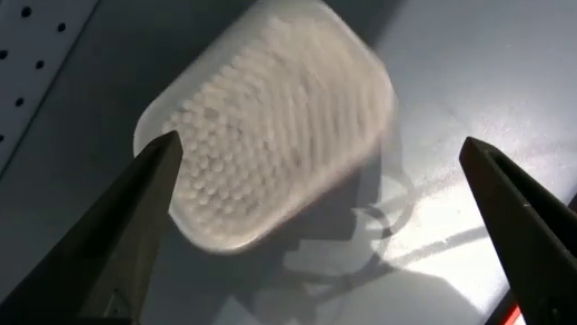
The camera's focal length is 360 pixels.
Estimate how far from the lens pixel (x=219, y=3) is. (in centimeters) 22.0 centimeters
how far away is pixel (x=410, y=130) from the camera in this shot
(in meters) 0.207 meters
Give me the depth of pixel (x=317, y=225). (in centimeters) 21.4 centimeters
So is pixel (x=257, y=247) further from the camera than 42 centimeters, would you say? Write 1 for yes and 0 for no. 0
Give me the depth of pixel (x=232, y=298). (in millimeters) 224 millimeters
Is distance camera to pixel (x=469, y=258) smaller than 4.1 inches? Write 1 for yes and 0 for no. 0
